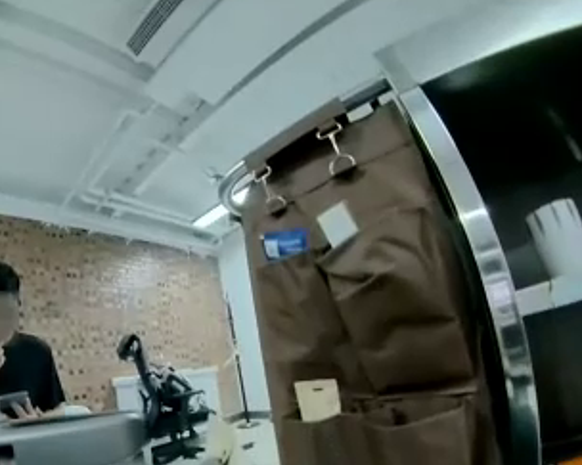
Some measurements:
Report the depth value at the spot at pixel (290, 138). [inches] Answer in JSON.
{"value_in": 15.6}
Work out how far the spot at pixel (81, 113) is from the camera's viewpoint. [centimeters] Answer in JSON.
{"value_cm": 190.0}
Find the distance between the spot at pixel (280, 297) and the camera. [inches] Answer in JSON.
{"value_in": 13.4}
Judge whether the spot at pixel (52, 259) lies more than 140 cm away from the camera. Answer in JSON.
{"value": true}
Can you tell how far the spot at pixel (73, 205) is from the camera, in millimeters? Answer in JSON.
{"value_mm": 2533}
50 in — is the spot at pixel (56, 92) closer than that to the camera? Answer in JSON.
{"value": false}
